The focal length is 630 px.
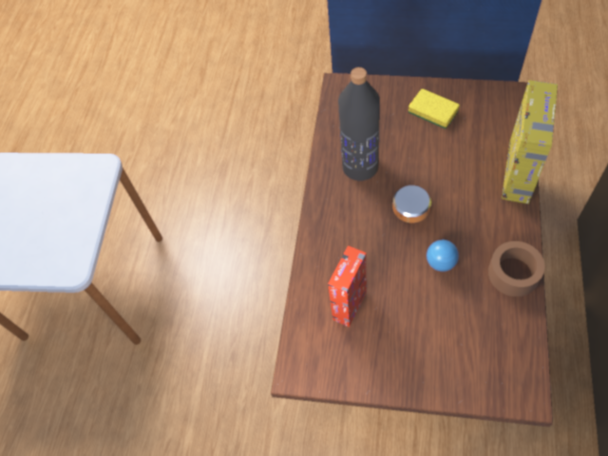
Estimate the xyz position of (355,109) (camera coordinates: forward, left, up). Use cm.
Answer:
(128.2, -10.7, 24.3)

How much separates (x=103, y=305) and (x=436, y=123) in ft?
3.399

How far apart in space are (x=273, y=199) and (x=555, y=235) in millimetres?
991

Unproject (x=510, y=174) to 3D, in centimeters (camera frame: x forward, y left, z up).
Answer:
(134.1, -44.7, 11.6)

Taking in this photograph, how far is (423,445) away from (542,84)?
41.88 inches

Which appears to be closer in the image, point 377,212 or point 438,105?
point 377,212

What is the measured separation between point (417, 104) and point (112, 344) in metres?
1.234

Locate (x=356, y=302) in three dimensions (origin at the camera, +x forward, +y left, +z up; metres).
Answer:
(1.279, -0.108, -0.153)

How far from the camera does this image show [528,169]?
1.312 metres

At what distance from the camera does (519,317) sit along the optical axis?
1278 millimetres

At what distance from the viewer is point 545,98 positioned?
129.1 centimetres

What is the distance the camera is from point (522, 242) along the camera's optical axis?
1.312 m

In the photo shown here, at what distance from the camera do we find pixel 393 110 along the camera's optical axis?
1588 millimetres

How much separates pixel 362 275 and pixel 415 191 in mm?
290

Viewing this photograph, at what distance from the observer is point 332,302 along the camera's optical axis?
4.043 feet

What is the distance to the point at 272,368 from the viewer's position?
195.7cm

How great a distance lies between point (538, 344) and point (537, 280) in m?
0.128

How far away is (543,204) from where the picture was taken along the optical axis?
2167 millimetres

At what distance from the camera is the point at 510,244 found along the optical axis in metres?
1.312
